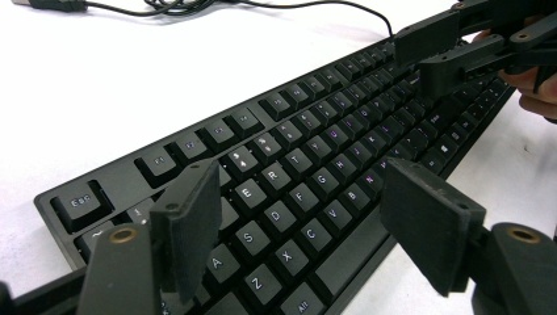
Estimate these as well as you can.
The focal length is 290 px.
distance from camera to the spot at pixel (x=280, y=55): 259 millimetres
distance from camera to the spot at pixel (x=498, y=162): 261 millimetres
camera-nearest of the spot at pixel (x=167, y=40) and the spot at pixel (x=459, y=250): the spot at pixel (x=459, y=250)
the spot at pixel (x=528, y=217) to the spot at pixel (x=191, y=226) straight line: 278 millimetres
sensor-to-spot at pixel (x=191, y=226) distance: 74 millimetres
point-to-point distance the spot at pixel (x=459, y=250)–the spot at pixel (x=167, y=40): 240 millimetres
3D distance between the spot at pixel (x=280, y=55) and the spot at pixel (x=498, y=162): 223 millimetres
